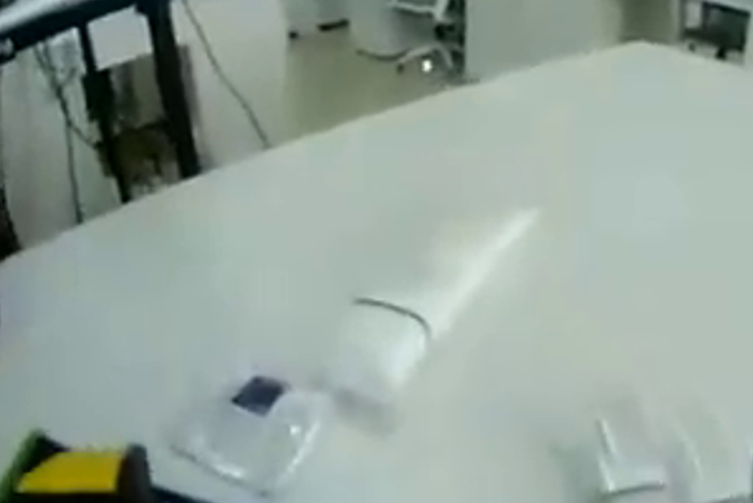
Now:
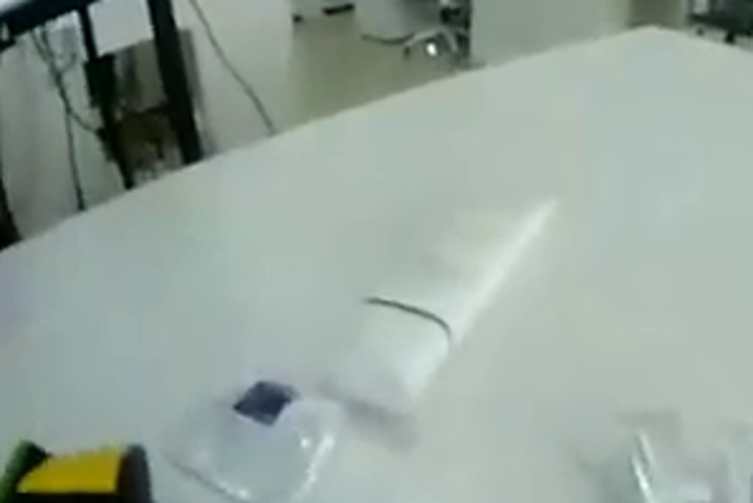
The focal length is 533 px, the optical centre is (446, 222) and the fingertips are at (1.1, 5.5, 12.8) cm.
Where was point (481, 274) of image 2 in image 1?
[460, 277]
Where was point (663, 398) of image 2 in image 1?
[630, 391]
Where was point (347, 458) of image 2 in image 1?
[332, 443]
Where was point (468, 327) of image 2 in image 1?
[447, 325]
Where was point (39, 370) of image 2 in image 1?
[40, 372]
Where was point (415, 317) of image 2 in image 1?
[398, 315]
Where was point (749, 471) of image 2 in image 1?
[732, 464]
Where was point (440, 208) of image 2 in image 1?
[427, 217]
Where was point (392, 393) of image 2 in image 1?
[376, 385]
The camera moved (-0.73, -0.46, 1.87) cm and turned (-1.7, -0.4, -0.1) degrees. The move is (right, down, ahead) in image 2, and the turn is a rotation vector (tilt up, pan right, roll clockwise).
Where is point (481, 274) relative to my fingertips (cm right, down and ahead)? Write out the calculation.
Same point in image 1: (460, 277)
Lens distortion: small
Corrected for the turn = (460, 277) rotated by (1.7, 0.4, 0.1) degrees = (464, 261)
Shift in x = 464 - 481 = -17 px
Pixels from centre = 464 - 446 = 18 px
Depth = (focal length × move right - pixels from centre × move ahead) / shift = (533 × (-0.73) - 18 × 1.87) / (-17) = (-389.09 - 33.66) / (-17) = -422.75 / (-17) = 24.9 cm
Right of the camera = (x - centre x) × depth / focal length = (481 - 446) × 24.9 / 533 = 1.6 cm
Down from the camera = (y - centre y) × depth / focal length = (274 - 222) × 24.9 / 533 = 2.4 cm
Offset = (right, down, depth) - fingertips = (1.6, 2.4, 24.9) - (1.1, 5.5, 12.8) = (0.5, -3.1, 12.1) cm
Between the fingers? no
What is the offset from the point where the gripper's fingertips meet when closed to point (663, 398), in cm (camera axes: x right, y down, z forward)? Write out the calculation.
Same point in image 1: (630, 391)
Lens distortion: too large to triangulate
Estimated depth ≈ 20.5 cm
Right of the camera ≈ 9.2 cm
Down from the camera ≈ 7.5 cm
Offset = (right, down, depth) - fingertips = (9.2, 7.5, 20.5) - (1.1, 5.5, 12.8) = (8.1, 2.0, 7.7) cm
Between the fingers? no
